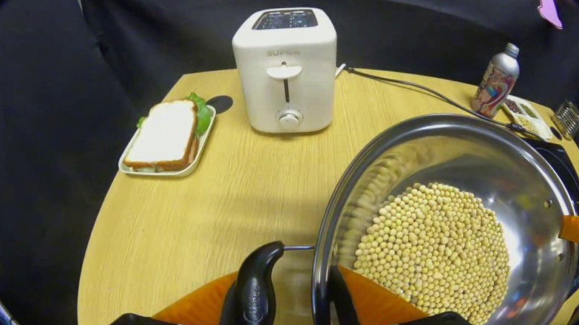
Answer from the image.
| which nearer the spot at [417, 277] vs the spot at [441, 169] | the spot at [417, 277] |
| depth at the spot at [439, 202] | 0.19 meters |
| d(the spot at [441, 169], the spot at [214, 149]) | 0.27 meters |
